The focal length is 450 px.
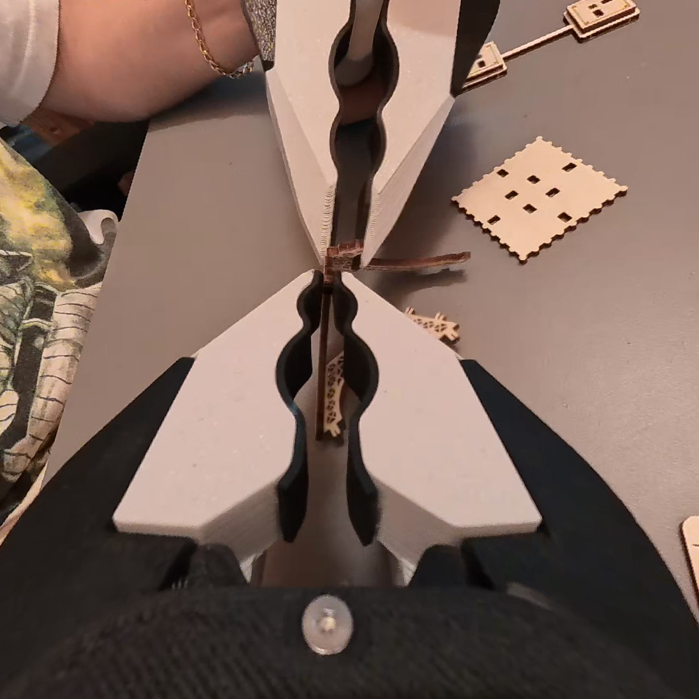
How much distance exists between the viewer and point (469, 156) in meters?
0.205

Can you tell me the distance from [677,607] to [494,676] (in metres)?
0.028

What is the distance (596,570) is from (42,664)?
0.217ft

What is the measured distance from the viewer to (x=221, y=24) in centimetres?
26.4

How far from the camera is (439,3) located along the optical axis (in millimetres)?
143

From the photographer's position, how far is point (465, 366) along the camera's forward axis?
9.6 centimetres

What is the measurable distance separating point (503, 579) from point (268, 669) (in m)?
0.031

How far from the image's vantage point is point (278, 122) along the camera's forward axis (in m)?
0.139

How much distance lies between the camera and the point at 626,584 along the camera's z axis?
6.2cm

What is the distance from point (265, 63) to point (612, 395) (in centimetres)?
15.1

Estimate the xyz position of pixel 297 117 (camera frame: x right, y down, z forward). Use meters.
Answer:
(-0.017, -0.075, 0.135)

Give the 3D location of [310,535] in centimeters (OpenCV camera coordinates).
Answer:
(-1.4, 6.3, 16.0)

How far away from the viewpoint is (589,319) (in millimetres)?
155

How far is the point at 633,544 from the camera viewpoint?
0.066 metres

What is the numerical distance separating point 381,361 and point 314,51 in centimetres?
10.9

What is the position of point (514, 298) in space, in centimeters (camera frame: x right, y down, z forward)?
(6.1, -2.1, 16.8)

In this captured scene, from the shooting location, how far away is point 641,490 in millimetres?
131
